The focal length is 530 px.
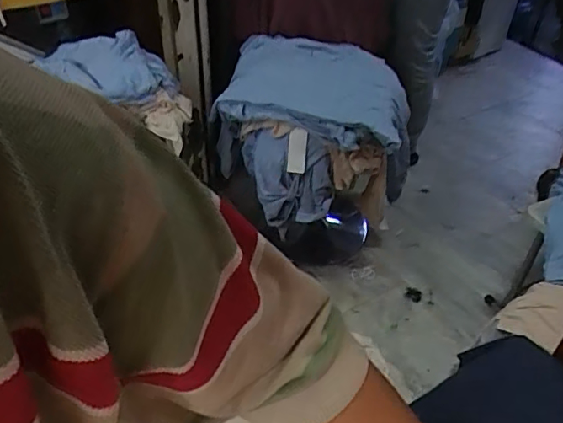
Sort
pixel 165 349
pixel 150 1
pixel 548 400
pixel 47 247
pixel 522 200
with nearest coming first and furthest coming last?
pixel 47 247 < pixel 165 349 < pixel 548 400 < pixel 150 1 < pixel 522 200

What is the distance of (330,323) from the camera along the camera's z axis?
29.7cm

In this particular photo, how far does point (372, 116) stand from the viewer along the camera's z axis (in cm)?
137.9

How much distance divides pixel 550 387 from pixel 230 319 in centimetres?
32.6

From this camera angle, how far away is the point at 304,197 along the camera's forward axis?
142.3 centimetres

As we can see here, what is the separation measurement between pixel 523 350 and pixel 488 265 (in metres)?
1.44

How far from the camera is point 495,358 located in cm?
46.1

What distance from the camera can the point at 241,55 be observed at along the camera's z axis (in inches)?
63.92

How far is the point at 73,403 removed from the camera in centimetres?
19.0

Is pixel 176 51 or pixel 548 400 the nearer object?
pixel 548 400

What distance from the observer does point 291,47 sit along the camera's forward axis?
154.2 centimetres

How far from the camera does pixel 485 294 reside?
163.4cm

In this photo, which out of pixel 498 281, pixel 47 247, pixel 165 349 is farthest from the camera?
pixel 498 281

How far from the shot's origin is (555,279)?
1.27m

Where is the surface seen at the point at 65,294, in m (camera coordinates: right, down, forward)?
(-0.062, 0.024, 0.154)

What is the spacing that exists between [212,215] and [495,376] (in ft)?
1.08

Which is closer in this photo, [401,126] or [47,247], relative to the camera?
[47,247]

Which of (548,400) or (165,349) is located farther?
(548,400)

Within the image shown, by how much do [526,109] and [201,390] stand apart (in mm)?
2640

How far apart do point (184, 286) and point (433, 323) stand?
150.2 centimetres

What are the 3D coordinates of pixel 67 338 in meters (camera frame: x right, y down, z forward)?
(-0.064, 0.038, 0.162)

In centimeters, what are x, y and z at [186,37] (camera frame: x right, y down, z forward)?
(-29.2, -53.4, 164.8)

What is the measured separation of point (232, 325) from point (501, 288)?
170.4cm
